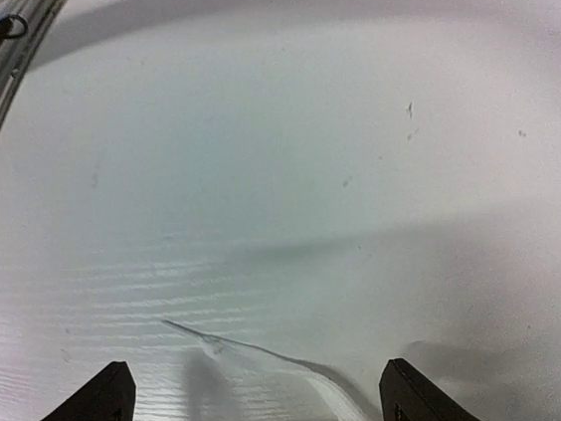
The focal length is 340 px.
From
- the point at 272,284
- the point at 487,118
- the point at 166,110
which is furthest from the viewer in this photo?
the point at 166,110

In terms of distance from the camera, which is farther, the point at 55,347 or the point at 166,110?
the point at 166,110

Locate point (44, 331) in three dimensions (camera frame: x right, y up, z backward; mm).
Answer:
(-110, -58, -127)

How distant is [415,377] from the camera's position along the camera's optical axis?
0.264 feet

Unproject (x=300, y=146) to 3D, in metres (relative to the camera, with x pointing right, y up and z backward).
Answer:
(0.009, 0.029, -0.153)

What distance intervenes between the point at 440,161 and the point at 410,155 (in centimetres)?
1.4

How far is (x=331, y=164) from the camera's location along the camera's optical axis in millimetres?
147

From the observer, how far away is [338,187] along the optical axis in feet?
0.465

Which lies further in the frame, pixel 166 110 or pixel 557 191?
pixel 166 110

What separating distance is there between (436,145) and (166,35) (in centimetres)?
18.6

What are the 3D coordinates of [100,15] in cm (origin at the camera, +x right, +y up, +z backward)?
(-15.9, 17.6, -24.3)

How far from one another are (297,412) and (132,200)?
0.117 m

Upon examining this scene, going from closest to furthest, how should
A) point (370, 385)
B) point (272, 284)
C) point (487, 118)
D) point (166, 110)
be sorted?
point (370, 385)
point (272, 284)
point (487, 118)
point (166, 110)

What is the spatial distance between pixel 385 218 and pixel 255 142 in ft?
0.223

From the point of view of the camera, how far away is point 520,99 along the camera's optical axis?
15.2cm

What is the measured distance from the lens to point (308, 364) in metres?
0.113

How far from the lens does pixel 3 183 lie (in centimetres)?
17.1

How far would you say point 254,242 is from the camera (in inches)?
5.34

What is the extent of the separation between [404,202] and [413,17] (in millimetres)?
137

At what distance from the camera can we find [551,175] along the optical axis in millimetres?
131

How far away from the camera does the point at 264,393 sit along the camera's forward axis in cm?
11.0

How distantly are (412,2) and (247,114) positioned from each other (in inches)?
5.85

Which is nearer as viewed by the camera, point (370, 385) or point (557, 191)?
point (370, 385)
